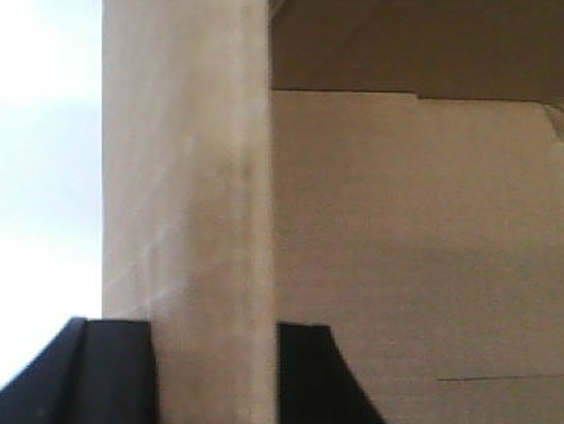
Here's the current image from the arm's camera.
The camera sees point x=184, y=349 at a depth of 0.090 m.
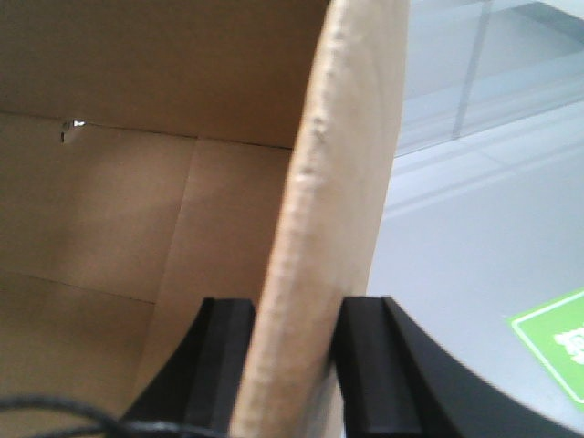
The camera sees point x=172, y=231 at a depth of 0.353 m.
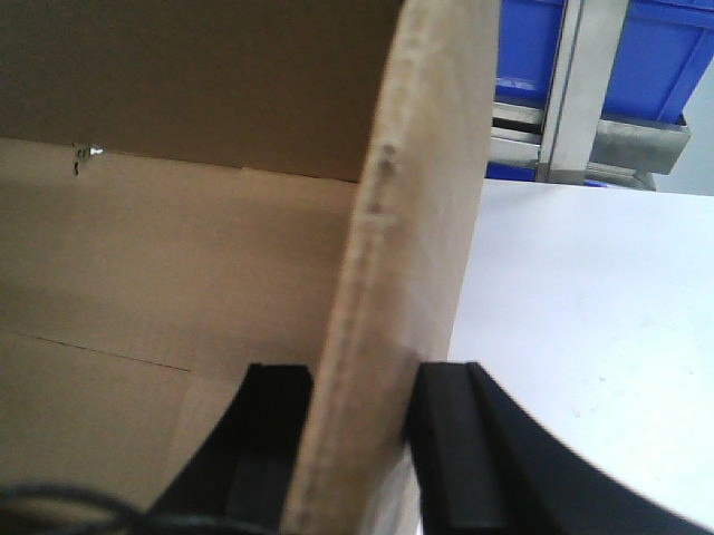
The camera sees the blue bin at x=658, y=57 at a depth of 0.724 m.
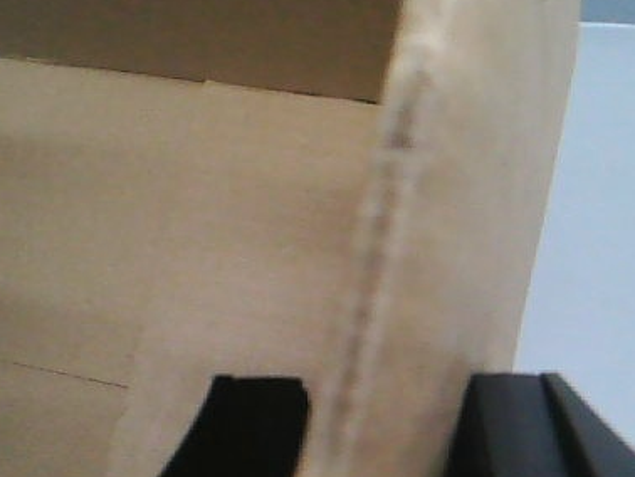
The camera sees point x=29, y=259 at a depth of 0.371 m.
